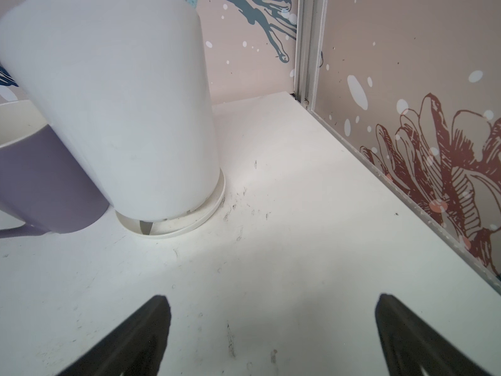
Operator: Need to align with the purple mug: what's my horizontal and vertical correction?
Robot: 7.7 inches left, 0.8 inches up.
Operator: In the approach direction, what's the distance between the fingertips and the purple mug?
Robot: 3.5 inches.
